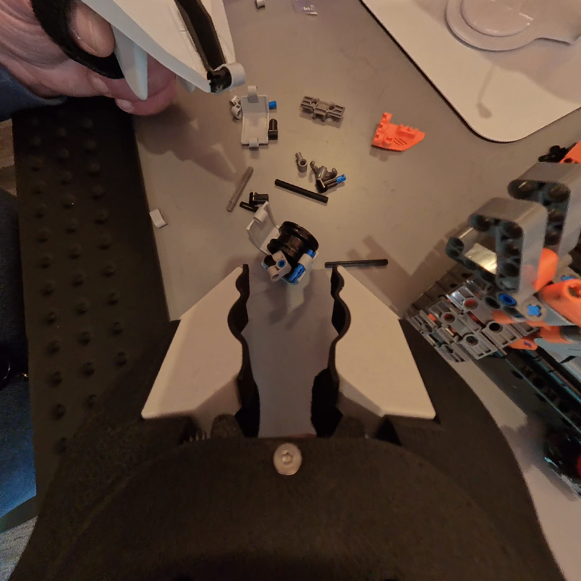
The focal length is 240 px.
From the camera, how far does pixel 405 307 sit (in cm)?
18.1

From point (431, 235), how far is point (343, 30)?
0.22m

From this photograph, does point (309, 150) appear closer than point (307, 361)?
No

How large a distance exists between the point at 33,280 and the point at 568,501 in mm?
388

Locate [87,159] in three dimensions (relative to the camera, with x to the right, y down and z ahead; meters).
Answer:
(-0.164, -0.106, 0.197)

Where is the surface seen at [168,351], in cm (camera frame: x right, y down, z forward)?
(-3.9, 1.9, 7.8)

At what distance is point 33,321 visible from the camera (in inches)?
6.85

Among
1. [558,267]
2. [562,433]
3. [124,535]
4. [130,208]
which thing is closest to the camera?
[124,535]

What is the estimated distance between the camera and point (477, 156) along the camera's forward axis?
0.20m

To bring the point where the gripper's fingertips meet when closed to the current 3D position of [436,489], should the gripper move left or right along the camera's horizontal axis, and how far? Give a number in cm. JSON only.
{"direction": "right", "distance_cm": 2.7}

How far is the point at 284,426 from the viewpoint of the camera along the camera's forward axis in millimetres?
170

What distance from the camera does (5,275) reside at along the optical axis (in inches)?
6.97

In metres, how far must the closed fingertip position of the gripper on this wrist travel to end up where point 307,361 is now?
0.07

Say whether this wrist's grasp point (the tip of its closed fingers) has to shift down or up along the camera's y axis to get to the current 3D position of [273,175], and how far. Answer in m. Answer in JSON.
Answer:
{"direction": "up", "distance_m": 0.084}

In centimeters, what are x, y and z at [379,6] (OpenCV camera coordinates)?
(8.4, -27.1, 23.2)

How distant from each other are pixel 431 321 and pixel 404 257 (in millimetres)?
64

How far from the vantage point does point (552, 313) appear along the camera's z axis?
0.09m

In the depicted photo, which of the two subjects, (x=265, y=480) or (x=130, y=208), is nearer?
(x=265, y=480)

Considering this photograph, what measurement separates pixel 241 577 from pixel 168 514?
15 mm

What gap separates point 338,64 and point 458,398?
288mm

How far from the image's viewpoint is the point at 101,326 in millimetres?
170

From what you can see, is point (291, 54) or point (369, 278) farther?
point (291, 54)

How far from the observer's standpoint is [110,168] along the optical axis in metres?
0.20

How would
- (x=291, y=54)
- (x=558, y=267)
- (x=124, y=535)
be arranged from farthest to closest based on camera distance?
(x=291, y=54) → (x=558, y=267) → (x=124, y=535)

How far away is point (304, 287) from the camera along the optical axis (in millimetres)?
189

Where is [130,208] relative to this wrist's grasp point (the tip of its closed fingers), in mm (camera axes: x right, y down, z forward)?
(-127, -50, 40)

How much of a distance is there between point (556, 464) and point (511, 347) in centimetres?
7.6
